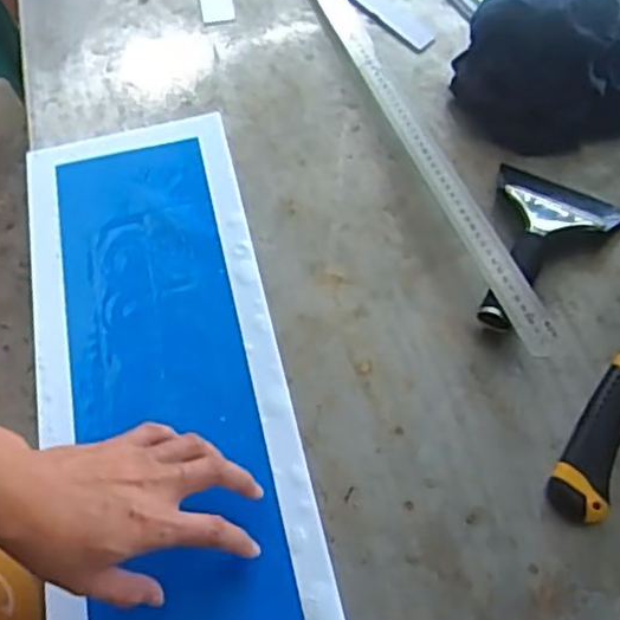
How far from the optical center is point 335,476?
0.583 meters

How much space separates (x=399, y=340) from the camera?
0.641m

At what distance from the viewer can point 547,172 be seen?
735 mm

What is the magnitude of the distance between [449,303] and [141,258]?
0.908 feet

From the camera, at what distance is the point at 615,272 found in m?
0.666

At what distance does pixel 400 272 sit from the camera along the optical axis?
67.8cm

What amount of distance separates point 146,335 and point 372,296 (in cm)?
19.7

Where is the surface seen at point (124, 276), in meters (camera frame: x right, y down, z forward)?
(-0.166, -0.030, 0.684)

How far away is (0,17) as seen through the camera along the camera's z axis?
57.43 inches

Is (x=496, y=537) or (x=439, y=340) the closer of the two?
(x=496, y=537)

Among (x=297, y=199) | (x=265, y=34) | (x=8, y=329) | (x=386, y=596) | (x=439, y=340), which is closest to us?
(x=386, y=596)

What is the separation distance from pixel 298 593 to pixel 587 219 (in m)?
0.395

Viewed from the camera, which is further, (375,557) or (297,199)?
(297,199)

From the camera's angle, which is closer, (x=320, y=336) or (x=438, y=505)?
(x=438, y=505)

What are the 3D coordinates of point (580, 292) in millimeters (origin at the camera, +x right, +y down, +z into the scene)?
(228, -15, 656)

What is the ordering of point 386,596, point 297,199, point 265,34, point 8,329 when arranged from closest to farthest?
point 386,596, point 297,199, point 265,34, point 8,329

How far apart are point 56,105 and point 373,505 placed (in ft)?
1.751

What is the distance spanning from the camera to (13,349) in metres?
1.503

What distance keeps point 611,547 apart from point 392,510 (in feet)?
0.500

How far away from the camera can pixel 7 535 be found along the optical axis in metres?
0.436

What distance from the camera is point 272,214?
71.4 centimetres

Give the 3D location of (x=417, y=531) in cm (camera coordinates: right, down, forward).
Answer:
(7.7, 15.9, 56.1)

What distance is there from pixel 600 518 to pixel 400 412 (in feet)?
0.522
